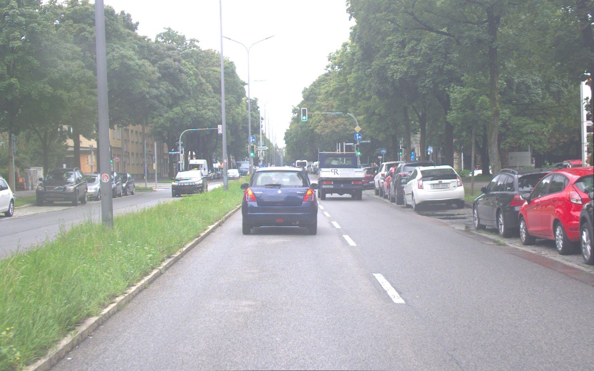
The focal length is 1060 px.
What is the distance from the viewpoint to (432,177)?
35884mm

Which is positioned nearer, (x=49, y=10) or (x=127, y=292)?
(x=127, y=292)

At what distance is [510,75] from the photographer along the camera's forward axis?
4148cm

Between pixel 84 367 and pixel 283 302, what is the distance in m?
4.18

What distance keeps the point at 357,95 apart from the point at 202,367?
62971 mm

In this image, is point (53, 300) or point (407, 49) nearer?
point (53, 300)

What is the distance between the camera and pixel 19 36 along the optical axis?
4782 centimetres

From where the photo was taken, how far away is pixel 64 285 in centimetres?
916

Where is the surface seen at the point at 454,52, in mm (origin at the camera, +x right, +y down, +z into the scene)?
(6552, -5269, 43583)

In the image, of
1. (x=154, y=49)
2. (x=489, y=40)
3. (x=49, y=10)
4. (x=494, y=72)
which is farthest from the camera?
(x=154, y=49)

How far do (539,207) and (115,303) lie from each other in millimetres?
11171

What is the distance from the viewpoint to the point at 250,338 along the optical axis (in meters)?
9.44

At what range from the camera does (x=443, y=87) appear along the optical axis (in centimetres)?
4732

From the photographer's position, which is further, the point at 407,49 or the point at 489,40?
the point at 407,49

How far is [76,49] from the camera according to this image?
5090 cm

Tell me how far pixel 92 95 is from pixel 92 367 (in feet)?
163

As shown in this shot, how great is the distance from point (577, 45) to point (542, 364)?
1860 centimetres

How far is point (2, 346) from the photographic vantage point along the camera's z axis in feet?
22.8

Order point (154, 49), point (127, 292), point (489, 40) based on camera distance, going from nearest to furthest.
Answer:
1. point (127, 292)
2. point (489, 40)
3. point (154, 49)

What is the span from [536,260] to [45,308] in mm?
10624

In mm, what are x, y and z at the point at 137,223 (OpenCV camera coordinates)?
(-2694, 715, 18171)

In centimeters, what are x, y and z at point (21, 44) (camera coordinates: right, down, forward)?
(-1229, -614, 4753)

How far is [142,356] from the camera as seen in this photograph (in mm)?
8452
